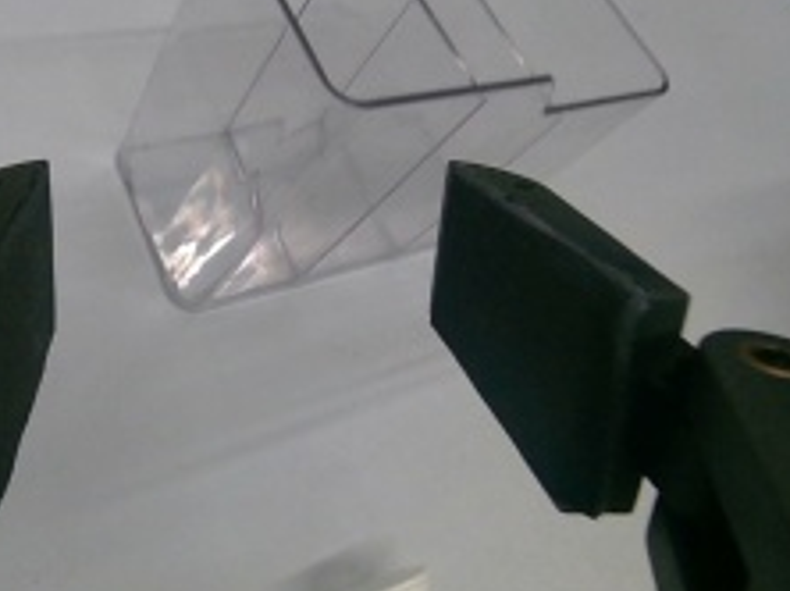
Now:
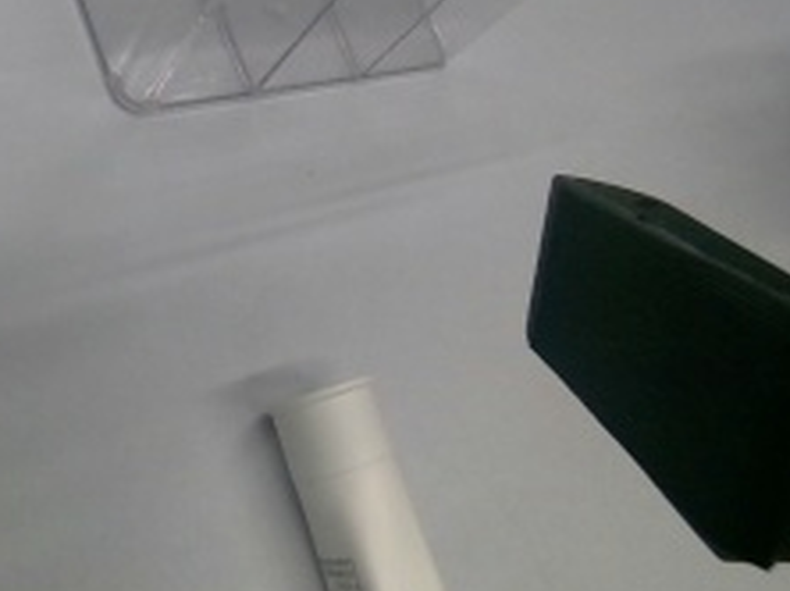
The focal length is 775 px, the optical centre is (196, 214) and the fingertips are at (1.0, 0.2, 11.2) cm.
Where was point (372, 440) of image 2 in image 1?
out of view
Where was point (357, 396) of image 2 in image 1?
out of view
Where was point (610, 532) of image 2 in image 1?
out of view
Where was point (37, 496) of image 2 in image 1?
out of view
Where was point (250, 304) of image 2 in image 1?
[308, 491]
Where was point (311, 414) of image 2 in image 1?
out of view
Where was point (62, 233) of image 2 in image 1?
[128, 433]
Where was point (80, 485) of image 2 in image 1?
out of view
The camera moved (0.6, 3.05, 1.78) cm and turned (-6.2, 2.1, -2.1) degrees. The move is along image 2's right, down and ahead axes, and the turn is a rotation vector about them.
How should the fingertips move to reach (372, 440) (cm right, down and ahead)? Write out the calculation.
Match in image 1: out of view, so can't triangulate
Depth by eye ≈ 17.7 cm
Right of the camera = (x - centre x) × depth / focal length = (372 - 196) × 17.7 / 775 = 4.0 cm
Down from the camera = (y - centre y) × depth / focal length = (440 - 214) × 17.7 / 775 = 5.2 cm
From the fingertips = (right, down, depth) - fingertips = (4.0, 5.2, 17.7) - (1.0, 0.2, 11.2) = (3.0, 5.0, 6.5) cm
Between the fingers? no
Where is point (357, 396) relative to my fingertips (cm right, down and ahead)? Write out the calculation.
Match in image 1: out of view, so can't triangulate
Depth by eye ≈ 17.9 cm
Right of the camera = (x - centre x) × depth / focal length = (357 - 196) × 17.9 / 775 = 3.7 cm
Down from the camera = (y - centre y) × depth / focal length = (396 - 214) × 17.9 / 775 = 4.2 cm
From the fingertips = (right, down, depth) - fingertips = (3.7, 4.2, 17.9) - (1.0, 0.2, 11.2) = (2.7, 4.0, 6.7) cm
Between the fingers? no
